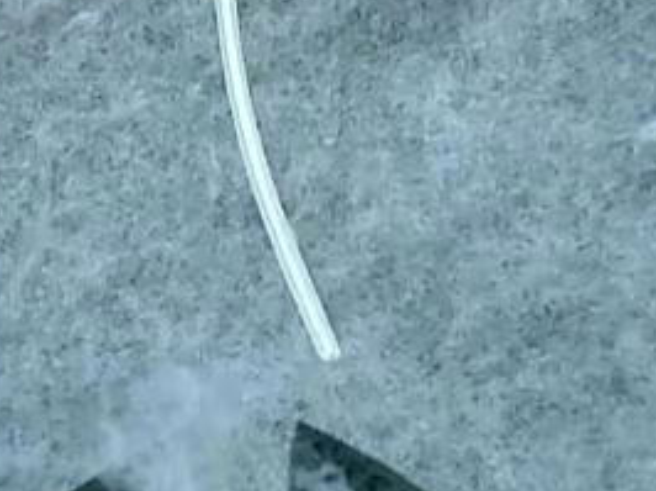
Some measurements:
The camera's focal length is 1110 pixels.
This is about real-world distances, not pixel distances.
Between the spot at (8, 136) and the spot at (48, 109), the distance is 0.7 centimetres.
distance from the spot at (635, 329) to the spot at (348, 413) is roughly 4.2 centimetres
Measured point to point, the spot at (159, 250) and the spot at (356, 440) are 4.1 centimetres apart.
From where the picture was taken, the spot at (8, 136) is about 17.1 centimetres away.
The z-distance from the camera to the spot at (178, 238) is 16.7 centimetres.
From the viewpoint of this photo, the spot at (356, 440) is 16.2 centimetres away.
